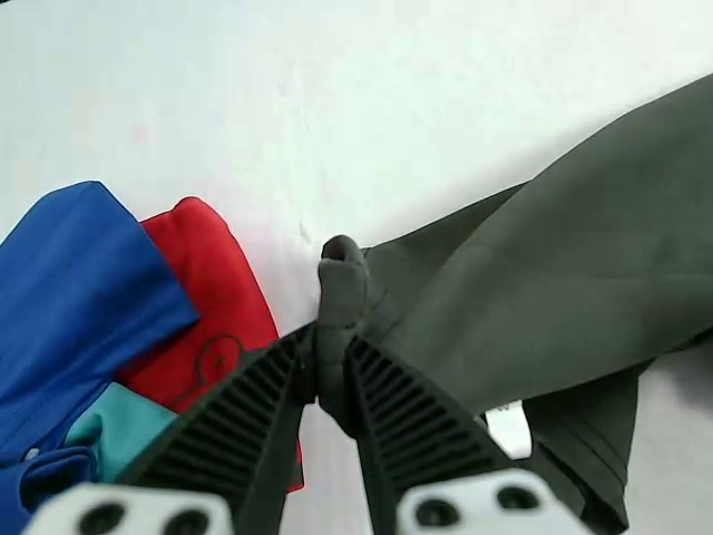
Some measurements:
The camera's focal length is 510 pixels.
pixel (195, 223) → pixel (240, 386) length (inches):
6.7
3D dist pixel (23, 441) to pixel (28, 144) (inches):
7.9
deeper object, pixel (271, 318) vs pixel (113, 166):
pixel (113, 166)
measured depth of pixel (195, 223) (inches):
10.2
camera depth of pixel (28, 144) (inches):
12.7
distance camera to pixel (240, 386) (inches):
4.1
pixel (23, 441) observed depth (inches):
8.2
